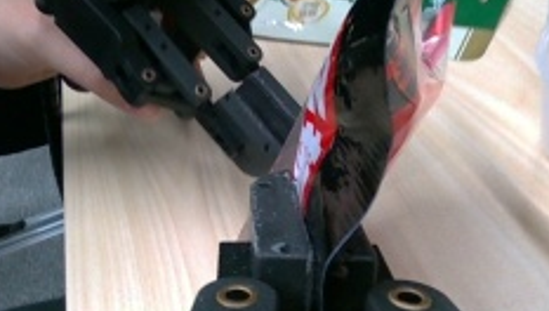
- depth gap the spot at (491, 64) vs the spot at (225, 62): 1.9 inches
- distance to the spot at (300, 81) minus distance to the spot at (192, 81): 4.2 inches
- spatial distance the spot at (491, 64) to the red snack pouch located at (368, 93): 9.0 inches
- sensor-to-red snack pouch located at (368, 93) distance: 3.2 inches
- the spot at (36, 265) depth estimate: 43.8 inches
